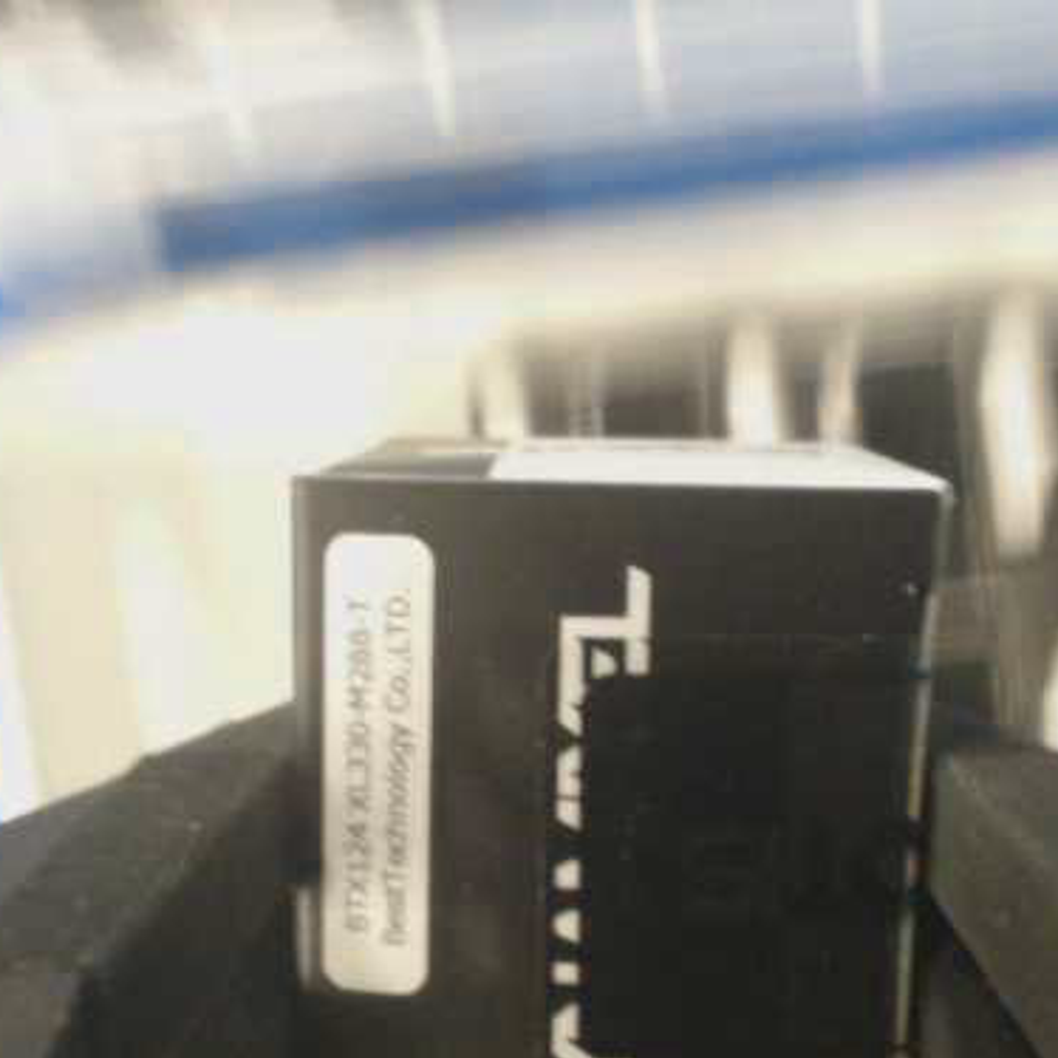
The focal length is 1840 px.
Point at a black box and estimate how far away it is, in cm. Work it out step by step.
Location: (612, 680)
Edges: (311, 827), (911, 839)
Apparent size = √((911 - 311)² + (839 - 827)²) = 600 px
Actual size ≈ 4.4 cm
Distance = focal length × actual size / apparent size = 1840 × 4.4 / 600 = 13.5 cm
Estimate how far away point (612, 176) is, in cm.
38.7
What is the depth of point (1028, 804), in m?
0.118
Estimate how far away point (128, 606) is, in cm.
40.0
